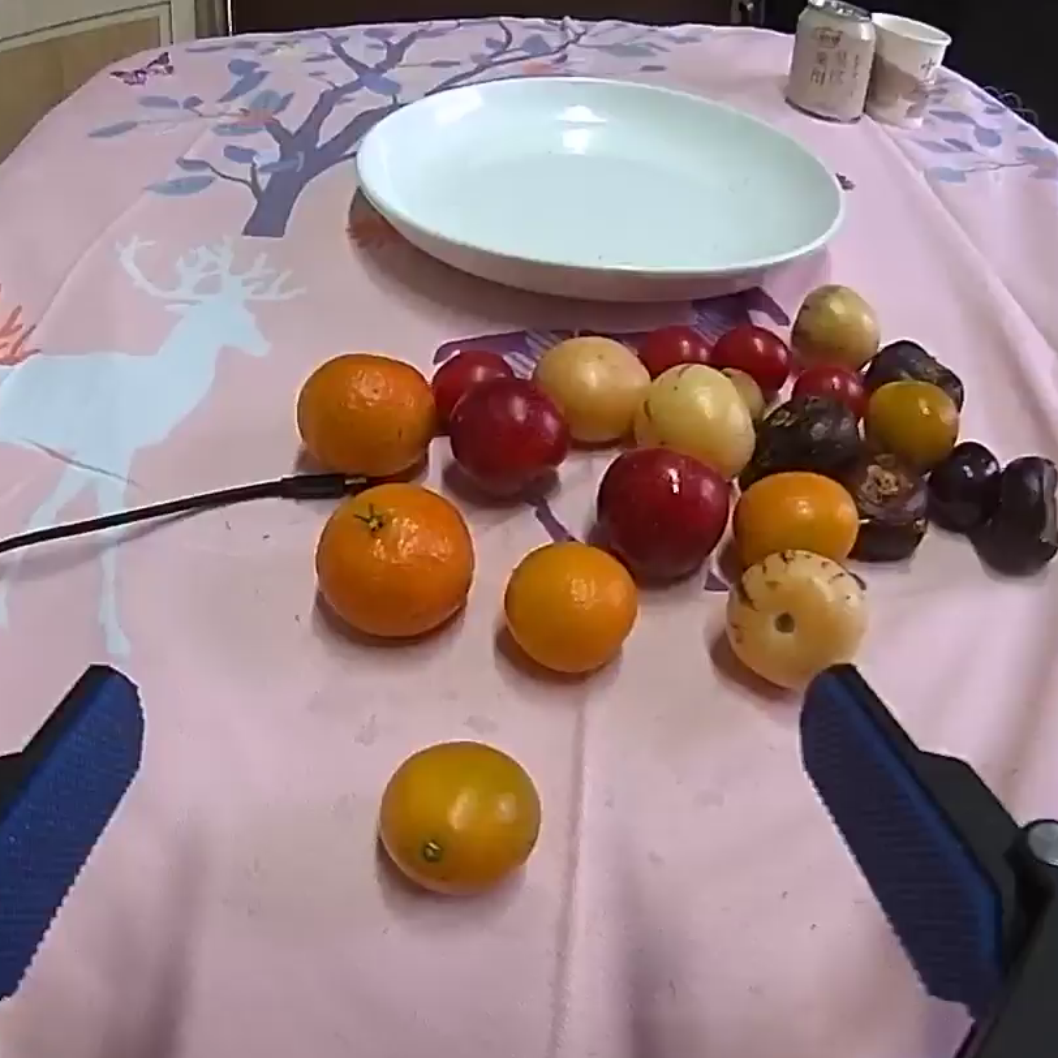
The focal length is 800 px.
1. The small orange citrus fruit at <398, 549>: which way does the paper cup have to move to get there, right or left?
left
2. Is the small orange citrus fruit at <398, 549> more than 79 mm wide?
no
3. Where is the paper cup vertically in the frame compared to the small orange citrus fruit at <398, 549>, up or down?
up
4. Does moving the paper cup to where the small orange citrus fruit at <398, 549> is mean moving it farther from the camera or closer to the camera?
closer
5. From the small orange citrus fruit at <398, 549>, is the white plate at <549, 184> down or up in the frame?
up
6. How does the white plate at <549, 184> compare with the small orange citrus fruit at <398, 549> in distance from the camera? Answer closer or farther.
farther
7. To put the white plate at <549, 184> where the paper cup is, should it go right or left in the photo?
right
